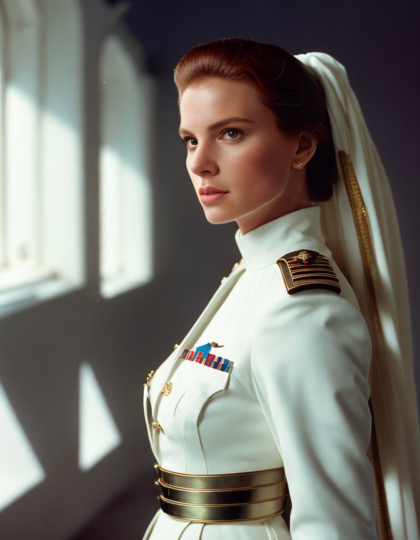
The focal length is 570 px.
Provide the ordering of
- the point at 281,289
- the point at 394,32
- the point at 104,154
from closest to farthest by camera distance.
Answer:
the point at 281,289 < the point at 394,32 < the point at 104,154

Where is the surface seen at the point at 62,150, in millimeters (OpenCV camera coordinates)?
(-402, -325, 1567)

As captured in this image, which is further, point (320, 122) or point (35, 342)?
point (35, 342)

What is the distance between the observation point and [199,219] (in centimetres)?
160

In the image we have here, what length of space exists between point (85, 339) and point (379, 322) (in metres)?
0.84

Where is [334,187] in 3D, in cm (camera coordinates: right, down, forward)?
(23, -16, 109)

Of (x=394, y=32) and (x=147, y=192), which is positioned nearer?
(x=394, y=32)

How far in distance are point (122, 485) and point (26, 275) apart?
64cm

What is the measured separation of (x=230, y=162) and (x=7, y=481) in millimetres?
1095

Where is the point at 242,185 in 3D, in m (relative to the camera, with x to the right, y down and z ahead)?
(0.06, -0.14, 0.97)

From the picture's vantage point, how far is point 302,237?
1.01m

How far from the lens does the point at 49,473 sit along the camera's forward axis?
5.09ft

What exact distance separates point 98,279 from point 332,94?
831mm

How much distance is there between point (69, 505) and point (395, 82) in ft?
4.50

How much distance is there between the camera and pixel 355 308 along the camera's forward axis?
3.02 feet

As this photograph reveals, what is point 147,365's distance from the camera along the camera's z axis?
1.60 m

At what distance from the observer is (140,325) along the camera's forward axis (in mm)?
1597

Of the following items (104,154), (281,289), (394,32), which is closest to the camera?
(281,289)

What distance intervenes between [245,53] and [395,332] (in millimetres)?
550

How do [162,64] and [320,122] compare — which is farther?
[162,64]

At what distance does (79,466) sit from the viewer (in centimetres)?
158

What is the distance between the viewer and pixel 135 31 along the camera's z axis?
156 cm

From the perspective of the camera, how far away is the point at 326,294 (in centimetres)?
90
